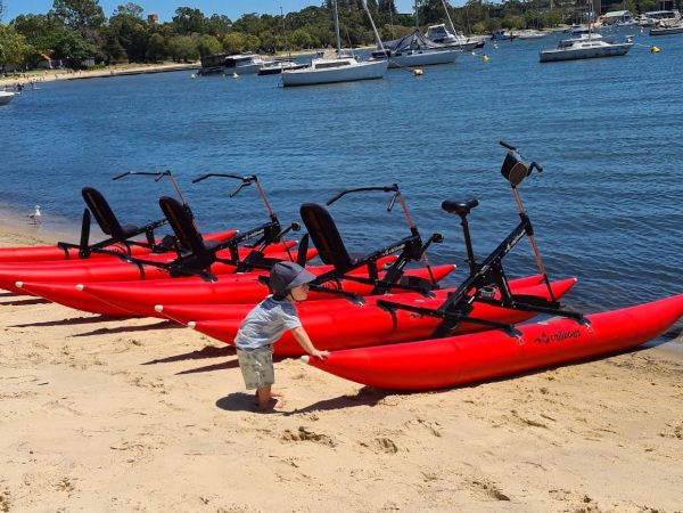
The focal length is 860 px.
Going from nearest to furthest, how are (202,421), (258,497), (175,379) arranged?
(258,497) → (202,421) → (175,379)

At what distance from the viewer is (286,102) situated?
58281mm

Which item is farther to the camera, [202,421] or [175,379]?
[175,379]

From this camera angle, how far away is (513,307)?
28.2 feet

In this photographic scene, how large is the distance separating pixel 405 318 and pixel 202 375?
2.33 meters

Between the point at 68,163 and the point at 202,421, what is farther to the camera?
the point at 68,163

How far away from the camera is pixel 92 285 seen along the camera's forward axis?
9.11 meters

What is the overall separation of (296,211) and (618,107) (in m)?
21.1

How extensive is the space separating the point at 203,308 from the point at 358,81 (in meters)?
62.6

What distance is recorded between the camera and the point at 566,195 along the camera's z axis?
19.5m

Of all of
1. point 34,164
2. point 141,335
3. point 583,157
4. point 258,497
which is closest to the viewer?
point 258,497

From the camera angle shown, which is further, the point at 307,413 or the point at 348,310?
the point at 348,310

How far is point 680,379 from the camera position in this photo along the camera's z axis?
8.61 metres

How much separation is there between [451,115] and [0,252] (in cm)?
2976

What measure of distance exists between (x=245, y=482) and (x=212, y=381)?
2513mm

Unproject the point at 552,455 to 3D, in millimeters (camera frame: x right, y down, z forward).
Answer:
(1542, 1450, 6246)

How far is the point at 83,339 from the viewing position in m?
9.20

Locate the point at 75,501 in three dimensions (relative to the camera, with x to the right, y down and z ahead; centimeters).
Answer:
(-152, 140, 489)

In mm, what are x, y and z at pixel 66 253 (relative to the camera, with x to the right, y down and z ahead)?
(-3954, -41, 12305)

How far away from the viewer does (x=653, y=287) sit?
12.3m

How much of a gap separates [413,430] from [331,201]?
3329 millimetres

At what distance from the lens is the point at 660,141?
2581 centimetres

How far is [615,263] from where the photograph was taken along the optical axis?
13.6 m
